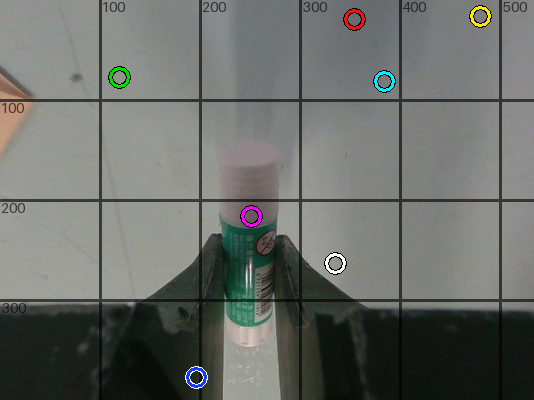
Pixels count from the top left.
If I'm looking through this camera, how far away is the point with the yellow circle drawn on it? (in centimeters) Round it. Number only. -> 15
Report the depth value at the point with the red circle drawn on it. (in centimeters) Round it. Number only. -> 15
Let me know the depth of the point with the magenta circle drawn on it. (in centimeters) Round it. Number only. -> 11
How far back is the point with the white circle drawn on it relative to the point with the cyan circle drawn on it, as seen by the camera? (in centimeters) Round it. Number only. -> 3
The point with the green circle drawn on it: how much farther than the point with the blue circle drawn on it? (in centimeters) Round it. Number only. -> 10
